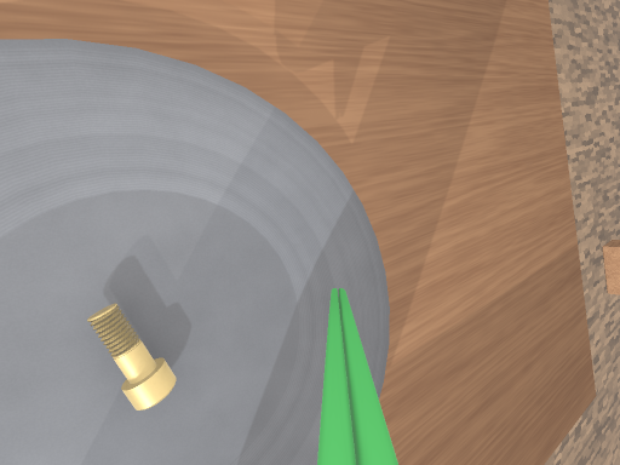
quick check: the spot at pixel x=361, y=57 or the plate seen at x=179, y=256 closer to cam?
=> The plate seen at x=179, y=256
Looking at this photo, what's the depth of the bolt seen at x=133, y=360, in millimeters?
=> 124 millimeters
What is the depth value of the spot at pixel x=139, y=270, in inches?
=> 5.5 inches
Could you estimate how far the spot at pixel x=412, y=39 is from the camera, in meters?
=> 0.234 meters
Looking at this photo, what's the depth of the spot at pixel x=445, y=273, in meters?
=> 0.251 meters
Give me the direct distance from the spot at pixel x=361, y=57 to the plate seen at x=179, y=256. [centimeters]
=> 17.8 centimeters
